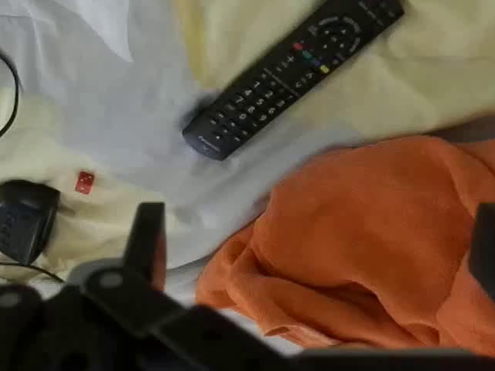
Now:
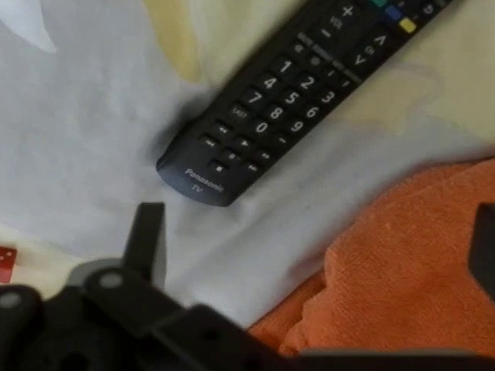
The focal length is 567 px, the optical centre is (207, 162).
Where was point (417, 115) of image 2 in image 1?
[332, 118]
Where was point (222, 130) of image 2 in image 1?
[220, 115]
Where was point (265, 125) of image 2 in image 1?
[245, 115]
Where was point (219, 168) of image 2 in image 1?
[217, 137]
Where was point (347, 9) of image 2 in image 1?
[290, 58]
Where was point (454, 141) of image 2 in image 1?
[351, 135]
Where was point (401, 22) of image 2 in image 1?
[321, 67]
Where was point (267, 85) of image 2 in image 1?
[246, 93]
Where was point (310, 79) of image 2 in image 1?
[270, 92]
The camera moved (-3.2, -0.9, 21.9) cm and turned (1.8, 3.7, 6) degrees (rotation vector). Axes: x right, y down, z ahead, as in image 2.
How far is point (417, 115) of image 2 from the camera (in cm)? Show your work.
Match in image 1: (332, 118)
Lens distortion: small
Corrected for the turn = (332, 118) rotated by (-1.8, -3.7, -6) degrees = (290, 126)
Parallax in x = 290 − 417 = -127 px
Pixels from centre = 290 − 207 = 83 px
Depth = (focal length × move right − pixels from centre × move ahead) / parallax = (567 × (-3.2) − 83 × 21.9) / (-127) = (-1814.4 − 1817.7) / (-127) = -3632.1 / (-127) = 28.6 cm
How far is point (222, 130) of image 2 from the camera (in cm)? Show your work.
Match in image 1: (220, 115)
Lens distortion: small
Corrected for the turn = (220, 115) rotated by (-1.8, -3.7, -6) degrees = (179, 134)
Parallax in x = 179 − 222 = -43 px
Pixels from centre = 179 − 207 = -28 px
Depth = (focal length × move right − pixels from centre × move ahead) / parallax = (567 × (-3.2) − (-28) × 21.9) / (-43) = (-1814.4 − (-613.2)) / (-43) = -1201.2 / (-43) = 27.9 cm
